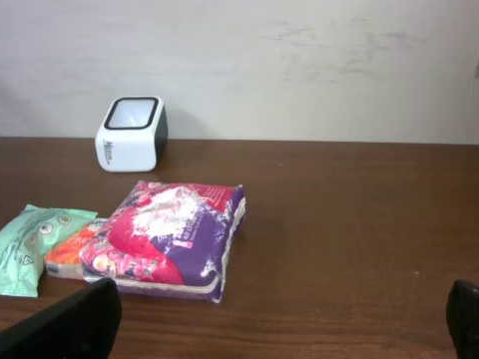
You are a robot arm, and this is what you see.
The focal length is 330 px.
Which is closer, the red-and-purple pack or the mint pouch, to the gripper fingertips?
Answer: The red-and-purple pack.
